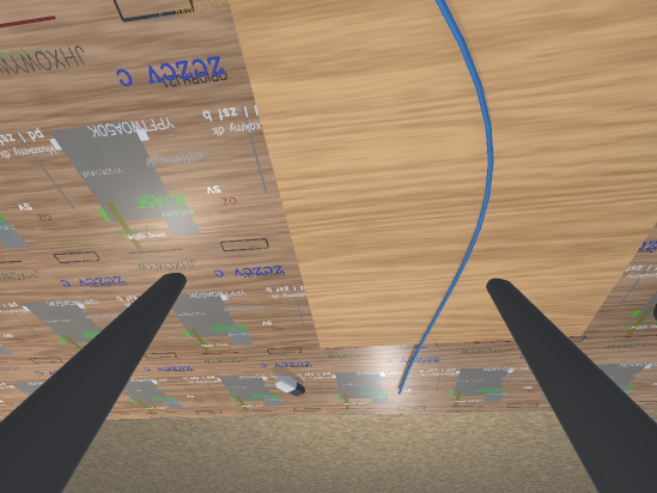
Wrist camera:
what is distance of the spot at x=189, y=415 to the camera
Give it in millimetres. 441 millimetres.
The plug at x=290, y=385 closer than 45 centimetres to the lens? Yes.
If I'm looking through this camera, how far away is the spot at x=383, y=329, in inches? 11.3 inches.
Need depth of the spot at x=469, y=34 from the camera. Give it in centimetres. 14.1 centimetres.
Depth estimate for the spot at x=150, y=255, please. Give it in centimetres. 24.6 centimetres.
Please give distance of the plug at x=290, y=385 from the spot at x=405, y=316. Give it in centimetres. 17.8 centimetres.
